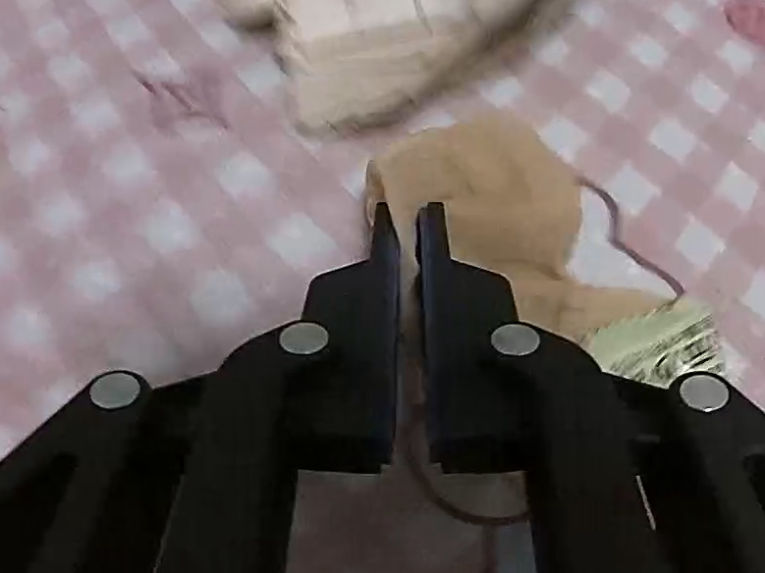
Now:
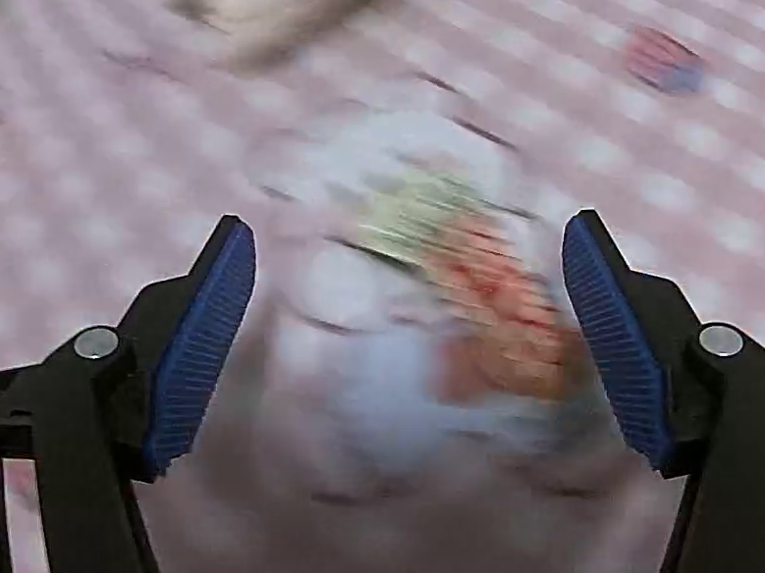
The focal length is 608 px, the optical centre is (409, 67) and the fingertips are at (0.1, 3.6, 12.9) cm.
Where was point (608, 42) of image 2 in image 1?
[764, 147]
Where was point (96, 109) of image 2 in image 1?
[126, 161]
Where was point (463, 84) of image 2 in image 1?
[619, 193]
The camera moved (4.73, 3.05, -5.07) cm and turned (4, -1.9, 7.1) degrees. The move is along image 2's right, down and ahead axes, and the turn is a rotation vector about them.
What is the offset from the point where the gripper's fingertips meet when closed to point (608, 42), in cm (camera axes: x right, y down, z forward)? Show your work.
Same point in image 1: (764, 147)
Lens distortion: too large to triangulate
Depth ~ 20.5 cm
Right of the camera ~ 7.0 cm
Down from the camera ~ -0.9 cm
From the fingertips = (right, down, depth) - fingertips = (7.0, -0.9, 20.5) - (0.1, 3.6, 12.9) = (6.9, -4.5, 7.6) cm
Between the fingers? no
